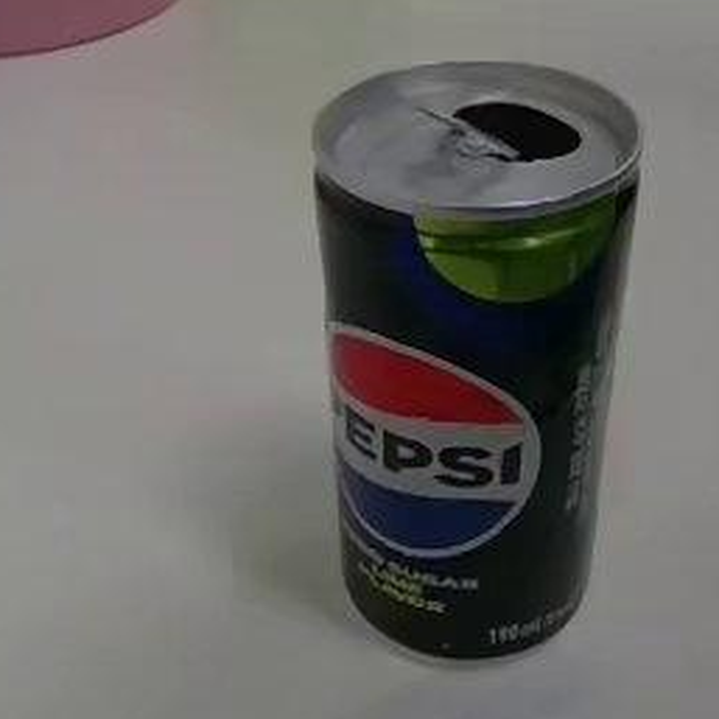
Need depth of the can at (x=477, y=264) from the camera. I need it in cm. approx. 15.9 cm
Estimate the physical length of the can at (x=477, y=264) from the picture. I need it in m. approx. 0.112 m
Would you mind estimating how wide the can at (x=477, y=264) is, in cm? approx. 4.7 cm
